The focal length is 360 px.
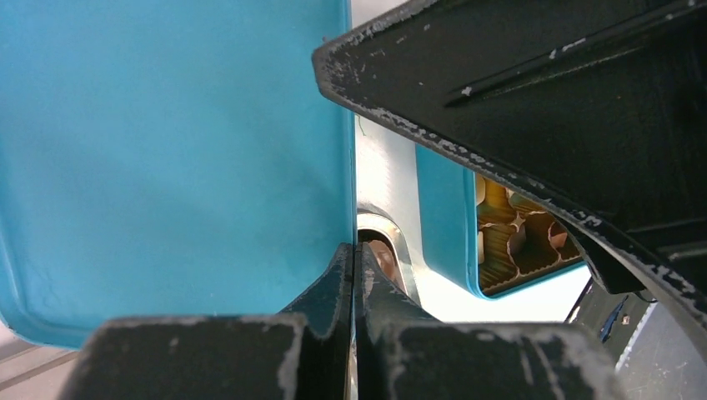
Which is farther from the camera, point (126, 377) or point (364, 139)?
point (364, 139)

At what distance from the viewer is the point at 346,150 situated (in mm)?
133

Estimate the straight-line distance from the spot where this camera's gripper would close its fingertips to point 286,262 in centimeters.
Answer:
2.8

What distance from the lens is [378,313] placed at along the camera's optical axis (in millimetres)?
76

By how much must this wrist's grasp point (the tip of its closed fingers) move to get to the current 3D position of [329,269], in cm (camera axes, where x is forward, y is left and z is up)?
(-4.0, 0.7, -0.2)

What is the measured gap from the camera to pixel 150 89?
13.4 centimetres

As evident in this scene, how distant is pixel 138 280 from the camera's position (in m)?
0.15

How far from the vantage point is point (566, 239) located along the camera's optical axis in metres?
0.29

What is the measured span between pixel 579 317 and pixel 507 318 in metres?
0.10

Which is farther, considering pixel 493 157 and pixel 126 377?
pixel 493 157

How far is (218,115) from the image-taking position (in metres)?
0.13

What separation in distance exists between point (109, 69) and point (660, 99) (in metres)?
0.17

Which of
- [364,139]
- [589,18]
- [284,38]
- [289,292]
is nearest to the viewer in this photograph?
[589,18]

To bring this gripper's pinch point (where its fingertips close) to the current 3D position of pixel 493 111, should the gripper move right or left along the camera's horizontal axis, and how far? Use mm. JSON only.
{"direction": "right", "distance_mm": 30}

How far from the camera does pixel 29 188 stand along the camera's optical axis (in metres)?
0.15

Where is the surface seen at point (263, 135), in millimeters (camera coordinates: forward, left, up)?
(134, 35, 24)

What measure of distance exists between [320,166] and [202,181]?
0.05 metres

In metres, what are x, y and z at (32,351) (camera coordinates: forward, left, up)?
(0.190, 0.174, -0.080)

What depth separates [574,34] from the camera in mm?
67

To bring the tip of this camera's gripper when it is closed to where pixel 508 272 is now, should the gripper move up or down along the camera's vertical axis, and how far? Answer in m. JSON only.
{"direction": "down", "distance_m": 0.034}

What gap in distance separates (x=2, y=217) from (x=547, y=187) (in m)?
0.21

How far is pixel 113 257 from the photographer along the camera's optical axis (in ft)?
0.50

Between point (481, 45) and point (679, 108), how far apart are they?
0.124 feet

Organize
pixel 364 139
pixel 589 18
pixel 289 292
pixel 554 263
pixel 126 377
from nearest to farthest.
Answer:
pixel 126 377, pixel 589 18, pixel 289 292, pixel 364 139, pixel 554 263

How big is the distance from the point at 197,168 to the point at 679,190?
5.63 inches

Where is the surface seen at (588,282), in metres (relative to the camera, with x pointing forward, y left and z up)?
(0.376, -0.241, -0.085)

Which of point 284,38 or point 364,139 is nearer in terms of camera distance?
point 284,38
